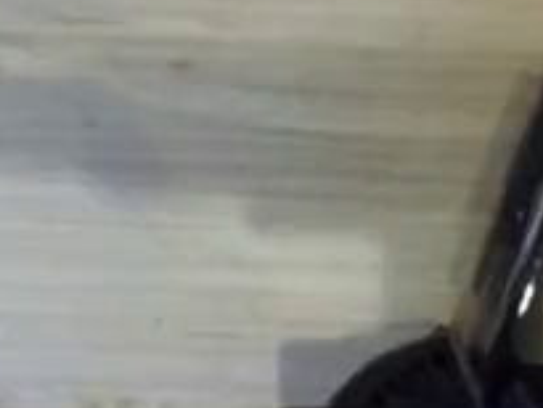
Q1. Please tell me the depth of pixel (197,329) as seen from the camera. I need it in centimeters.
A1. 20.7 cm

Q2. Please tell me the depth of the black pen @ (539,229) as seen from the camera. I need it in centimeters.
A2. 21.3 cm

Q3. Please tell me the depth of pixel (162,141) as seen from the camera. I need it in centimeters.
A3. 21.0 cm

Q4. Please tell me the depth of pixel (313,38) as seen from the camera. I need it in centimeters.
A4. 21.2 cm

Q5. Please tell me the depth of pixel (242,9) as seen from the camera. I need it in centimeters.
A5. 21.2 cm

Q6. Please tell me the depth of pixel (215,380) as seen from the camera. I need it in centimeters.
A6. 20.6 cm

